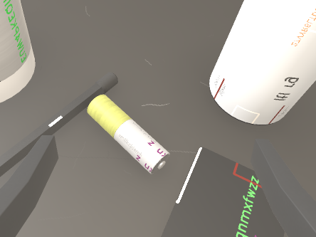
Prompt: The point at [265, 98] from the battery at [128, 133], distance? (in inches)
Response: 3.0

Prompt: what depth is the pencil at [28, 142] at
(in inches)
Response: 5.6

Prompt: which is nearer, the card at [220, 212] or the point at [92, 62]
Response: card at [220, 212]

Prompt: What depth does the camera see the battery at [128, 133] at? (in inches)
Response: 5.8

